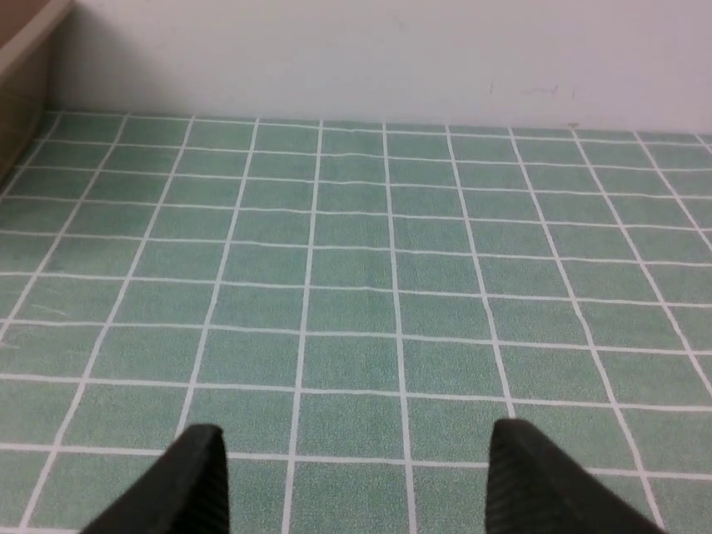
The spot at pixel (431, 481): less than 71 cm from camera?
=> yes
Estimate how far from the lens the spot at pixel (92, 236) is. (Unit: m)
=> Somewhere near 0.434 m.
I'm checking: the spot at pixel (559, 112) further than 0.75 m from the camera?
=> no
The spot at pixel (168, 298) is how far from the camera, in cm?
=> The spot at pixel (168, 298) sits about 38.8 cm away.
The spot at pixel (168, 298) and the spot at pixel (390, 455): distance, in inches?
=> They're about 5.9 in apart.
